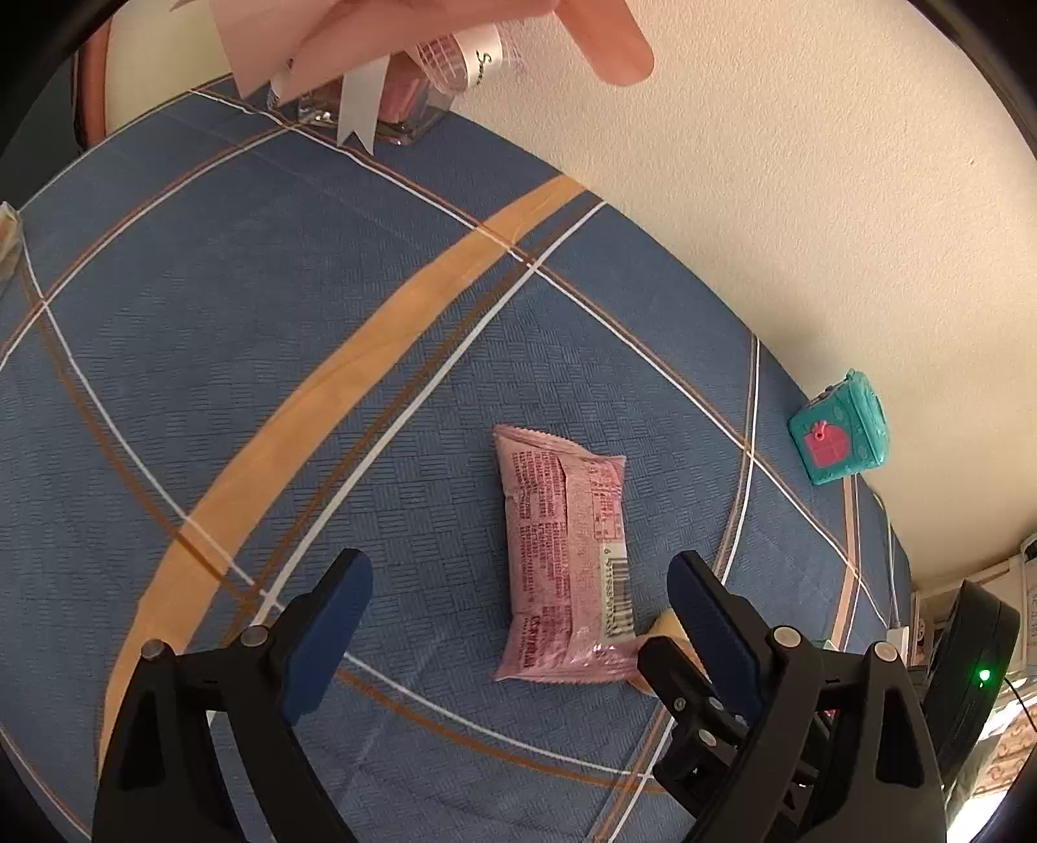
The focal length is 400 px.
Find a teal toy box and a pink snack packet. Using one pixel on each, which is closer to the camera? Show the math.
Teal toy box: at (840, 434), depth ≈ 26.2 cm
Pink snack packet: at (563, 493), depth ≈ 14.8 cm
Compare the depths: 14.8 < 26.2
Closer to the camera: pink snack packet
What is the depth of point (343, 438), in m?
0.152
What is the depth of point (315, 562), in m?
0.131
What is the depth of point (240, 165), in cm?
17.1
